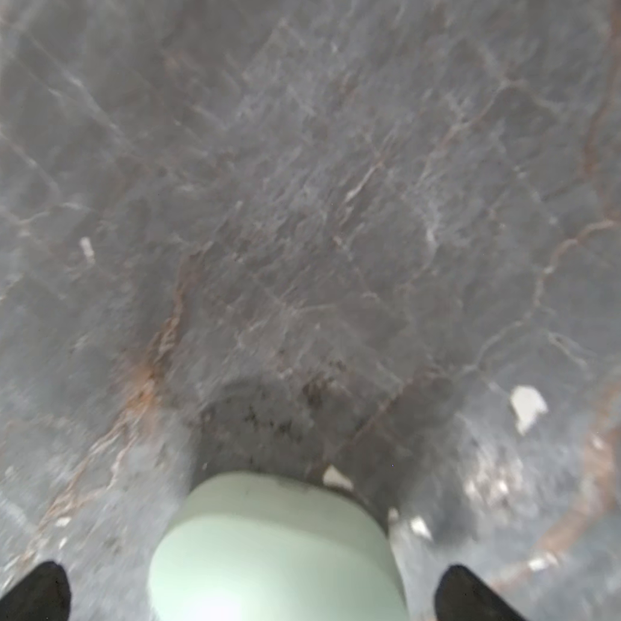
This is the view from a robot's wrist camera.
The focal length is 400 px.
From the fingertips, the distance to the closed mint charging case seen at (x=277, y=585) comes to 0.01 metres.
